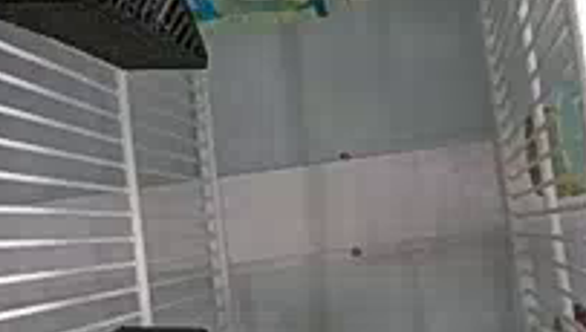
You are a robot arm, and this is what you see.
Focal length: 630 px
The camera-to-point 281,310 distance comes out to 61.0 centimeters.
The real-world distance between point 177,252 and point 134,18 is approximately 45.4 centimeters.
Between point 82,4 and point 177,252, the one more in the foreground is point 82,4.
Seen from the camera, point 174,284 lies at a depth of 57.0 centimeters.
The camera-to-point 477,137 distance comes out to 57.6 centimeters.
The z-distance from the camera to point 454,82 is 58.5 centimeters.
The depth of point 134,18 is 15.3 centimeters.
